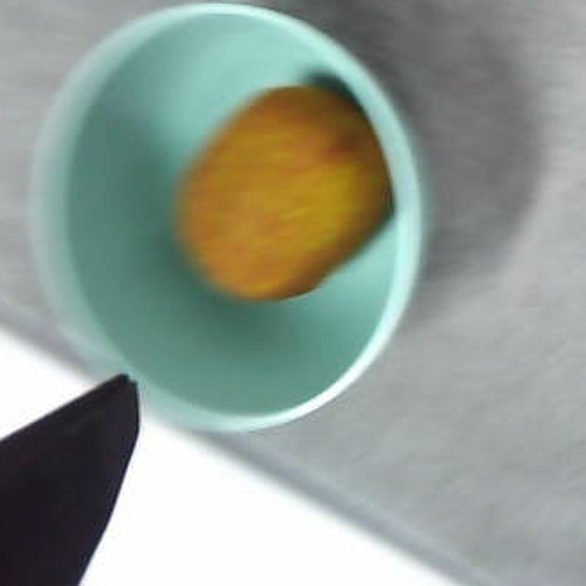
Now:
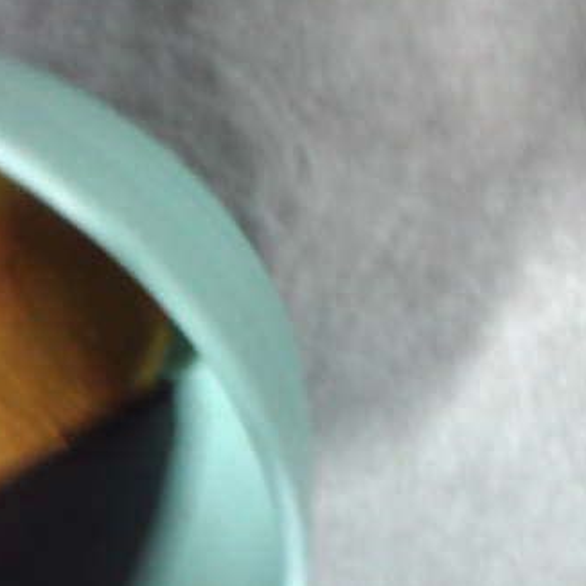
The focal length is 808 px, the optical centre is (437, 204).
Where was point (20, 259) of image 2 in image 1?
[303, 111]
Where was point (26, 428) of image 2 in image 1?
[301, 178]
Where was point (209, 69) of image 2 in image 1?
[386, 62]
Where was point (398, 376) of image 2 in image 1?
[487, 228]
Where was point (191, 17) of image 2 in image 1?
[378, 38]
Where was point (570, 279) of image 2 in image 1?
[576, 154]
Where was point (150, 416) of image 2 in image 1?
on the gripper
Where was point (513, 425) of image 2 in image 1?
[556, 254]
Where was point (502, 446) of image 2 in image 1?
[551, 270]
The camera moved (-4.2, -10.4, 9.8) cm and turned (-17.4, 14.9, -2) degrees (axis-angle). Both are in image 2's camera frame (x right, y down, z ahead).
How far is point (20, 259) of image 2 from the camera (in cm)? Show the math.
Same point in image 1: (303, 111)
Lens distortion: small
Without the rotation = (303, 111) rotated by (17.4, -14.9, 2) degrees = (55, -187)
Parallax in y = -187 - 259 = -446 px
Pixels from centre = -187 - 204 = -391 px
Depth = (focal length * move down - pixels from centre * move ahead) / parallax = (808 * (-10.4) - (-391) * 9.8) / (-446) = (-8403.2 - (-3831.8)) / (-446) = -4571.4 / (-446) = 10.2 cm
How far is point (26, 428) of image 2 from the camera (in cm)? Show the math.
Same point in image 1: (301, 178)
Lens distortion: small
Without the rotation = (301, 178) rotated by (17.4, -14.9, 2) degrees = (57, -103)
Parallax in y = -103 - 428 = -531 px
Pixels from centre = -103 - 204 = -307 px
Depth = (focal length * move down - pixels from centre * move ahead) / parallax = (808 * (-10.4) - (-307) * 9.8) / (-531) = (-8403.2 - (-3008.6)) / (-531) = -5394.6 / (-531) = 10.2 cm
